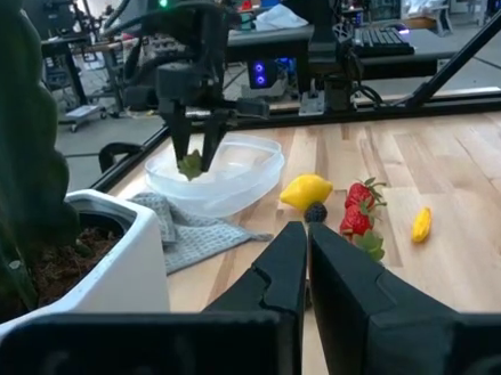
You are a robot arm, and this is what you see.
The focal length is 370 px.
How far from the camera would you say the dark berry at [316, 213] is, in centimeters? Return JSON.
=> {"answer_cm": 41.4}
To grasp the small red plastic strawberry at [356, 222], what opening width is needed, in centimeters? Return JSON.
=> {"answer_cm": 3.4}
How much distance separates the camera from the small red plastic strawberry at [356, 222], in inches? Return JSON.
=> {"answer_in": 14.8}
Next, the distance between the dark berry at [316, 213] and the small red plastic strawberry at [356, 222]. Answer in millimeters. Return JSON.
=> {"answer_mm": 52}
